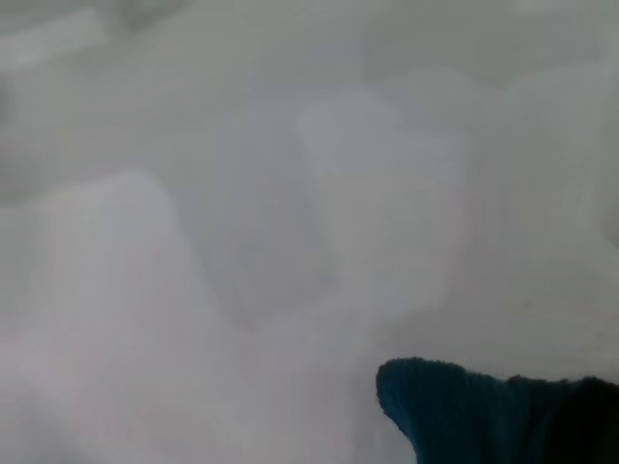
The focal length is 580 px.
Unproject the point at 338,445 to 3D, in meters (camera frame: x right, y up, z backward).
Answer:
(0.008, -0.075, -0.209)

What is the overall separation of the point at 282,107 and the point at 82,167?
0.286 ft

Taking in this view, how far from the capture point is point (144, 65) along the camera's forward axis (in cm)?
25.3

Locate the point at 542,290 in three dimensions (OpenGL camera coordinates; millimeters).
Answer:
(79, -20, -207)

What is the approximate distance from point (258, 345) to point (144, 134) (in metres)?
0.10

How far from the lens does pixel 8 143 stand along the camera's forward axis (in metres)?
0.25

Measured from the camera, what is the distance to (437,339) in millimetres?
208

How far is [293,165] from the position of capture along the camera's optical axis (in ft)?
0.76

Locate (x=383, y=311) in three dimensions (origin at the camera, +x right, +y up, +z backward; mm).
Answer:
(25, -29, -214)

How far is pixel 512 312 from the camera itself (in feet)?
0.68

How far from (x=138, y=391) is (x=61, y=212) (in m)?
0.08

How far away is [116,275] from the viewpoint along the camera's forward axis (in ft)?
0.77

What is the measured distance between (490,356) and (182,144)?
145mm

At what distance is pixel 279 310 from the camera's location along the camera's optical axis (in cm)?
22.0

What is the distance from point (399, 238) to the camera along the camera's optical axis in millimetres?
219

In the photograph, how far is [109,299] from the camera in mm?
231

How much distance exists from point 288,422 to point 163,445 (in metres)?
0.05

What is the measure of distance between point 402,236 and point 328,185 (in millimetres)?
35
